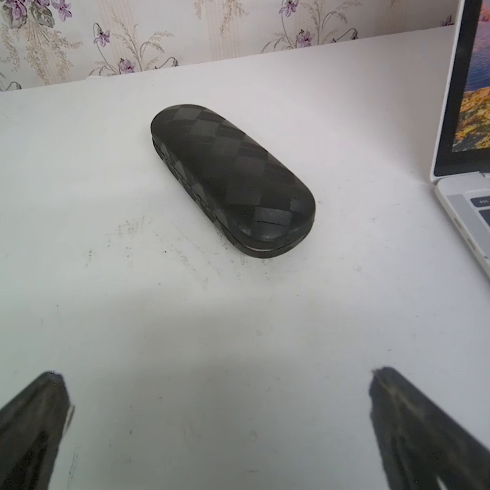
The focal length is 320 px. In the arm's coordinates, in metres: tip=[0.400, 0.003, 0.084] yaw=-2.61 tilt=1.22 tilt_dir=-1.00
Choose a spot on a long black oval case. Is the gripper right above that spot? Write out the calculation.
Long black oval case: at (257, 203)
Going straight down, the gripper lands at: (238, 434)
Gap right in the picture ≈ 0.019 m
Gap up in the picture ≈ 0.104 m
Picture right, in the arm's axes = (cos(yaw), sin(yaw)) = (cos(-2.61), sin(-2.61)) = (-0.862, -0.507)
Picture up, in the arm's axes = (-sin(yaw), cos(yaw)) = (0.507, -0.862)
Move = gap right · picture right + gap up · picture up = 0.019 · (-0.862, -0.507) + 0.104 · (0.507, -0.862) = (0.036, -0.099) m
New position = tip + move = (0.400, 0.003) + (0.036, -0.099) = (0.436, -0.096) m
Distance to move = √(0.036² + (-0.099)²) = 0.105 m
Lined up (within 0.02 m)? 0.105 ≥ 0.02, so no
